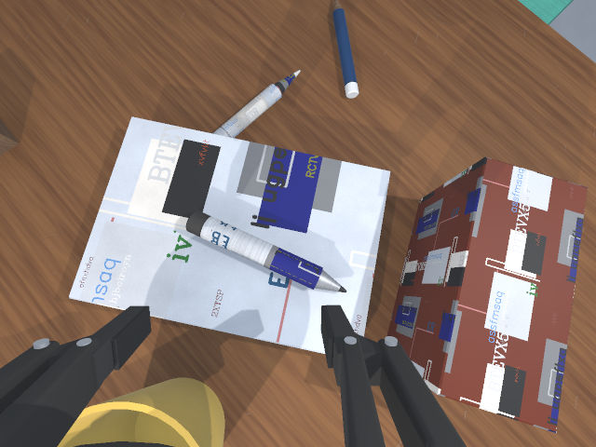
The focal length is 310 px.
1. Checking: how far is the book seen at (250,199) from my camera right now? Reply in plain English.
From the viewpoint of this photo, the book seen at (250,199) is 0.221 m away.
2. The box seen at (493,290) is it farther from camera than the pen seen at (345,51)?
no
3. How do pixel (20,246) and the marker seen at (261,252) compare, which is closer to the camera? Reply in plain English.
Looking at pixel (20,246) and the marker seen at (261,252), what sits nearer the lens is the marker seen at (261,252).
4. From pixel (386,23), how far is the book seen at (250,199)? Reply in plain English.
The 3D distance between pixel (386,23) and the book seen at (250,199) comes to 0.211 m.
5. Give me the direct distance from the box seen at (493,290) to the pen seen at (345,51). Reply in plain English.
A straight line from the box seen at (493,290) to the pen seen at (345,51) would be 0.218 m long.
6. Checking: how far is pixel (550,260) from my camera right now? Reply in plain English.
Measured from the camera, pixel (550,260) is 0.157 m away.
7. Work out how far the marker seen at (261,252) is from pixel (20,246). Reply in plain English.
The marker seen at (261,252) and pixel (20,246) sit about 0.190 m from each other.
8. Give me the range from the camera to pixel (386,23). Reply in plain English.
Seen from the camera, pixel (386,23) lies at a depth of 0.284 m.
